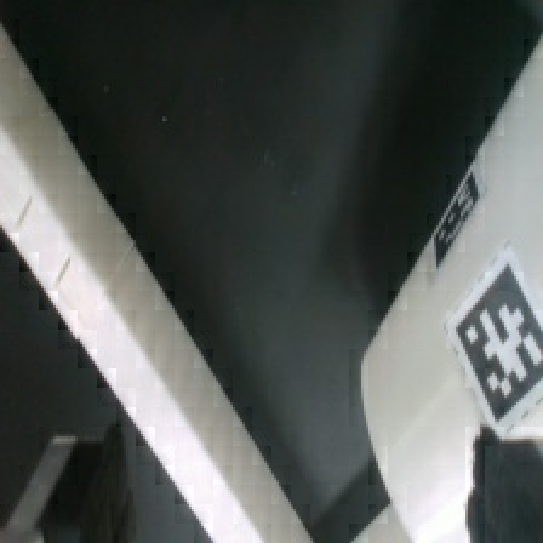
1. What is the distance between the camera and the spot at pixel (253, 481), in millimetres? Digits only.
195
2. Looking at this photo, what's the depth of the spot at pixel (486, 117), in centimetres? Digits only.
16.1
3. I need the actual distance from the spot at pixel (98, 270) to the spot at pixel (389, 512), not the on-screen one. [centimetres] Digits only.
16.2
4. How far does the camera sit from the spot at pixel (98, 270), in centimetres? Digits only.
16.3
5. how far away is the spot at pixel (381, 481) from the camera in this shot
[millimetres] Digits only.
208
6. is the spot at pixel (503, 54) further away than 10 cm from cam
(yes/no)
Yes
